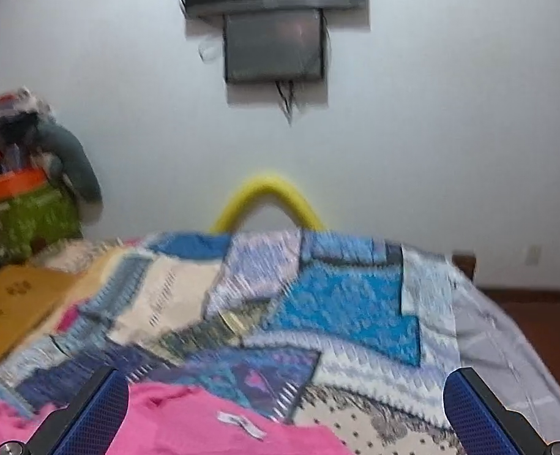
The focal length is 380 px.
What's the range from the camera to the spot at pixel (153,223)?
1.8 metres
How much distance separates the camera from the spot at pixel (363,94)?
1.5 metres
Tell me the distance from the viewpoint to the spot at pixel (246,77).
1.4 metres
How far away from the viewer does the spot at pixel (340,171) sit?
1.6 metres
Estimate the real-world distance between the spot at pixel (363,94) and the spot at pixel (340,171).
0.3 metres
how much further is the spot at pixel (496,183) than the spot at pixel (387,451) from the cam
1.1 metres
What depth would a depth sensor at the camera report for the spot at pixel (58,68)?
1.6 metres
